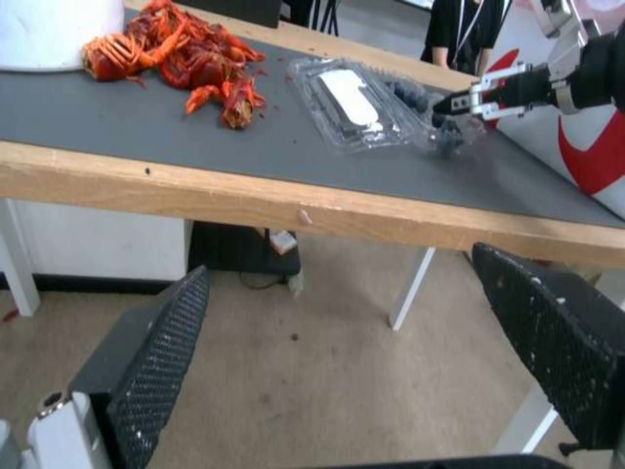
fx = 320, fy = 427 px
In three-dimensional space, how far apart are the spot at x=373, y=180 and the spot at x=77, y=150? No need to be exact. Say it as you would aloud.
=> Twenty-four centimetres.
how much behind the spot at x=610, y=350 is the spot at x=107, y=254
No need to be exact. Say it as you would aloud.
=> Ninety-nine centimetres.
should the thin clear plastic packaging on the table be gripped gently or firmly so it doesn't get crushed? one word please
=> gently
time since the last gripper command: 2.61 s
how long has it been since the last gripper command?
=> 2.61 s
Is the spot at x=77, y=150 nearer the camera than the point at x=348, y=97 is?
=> Yes.
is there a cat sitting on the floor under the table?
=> no, there's no cat
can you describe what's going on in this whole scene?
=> a grey-topped table with a wooden edge has a pile of red crawfish-like shells, a white container and some clear plastic packaging on it. another robot gripper reaches in from the right near the plastic, and a person in dark clothes is in the background. the camera's own black gripper fingers are in front, with a brownish floor below.
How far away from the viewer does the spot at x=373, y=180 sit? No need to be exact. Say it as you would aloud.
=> Thirty centimetres.
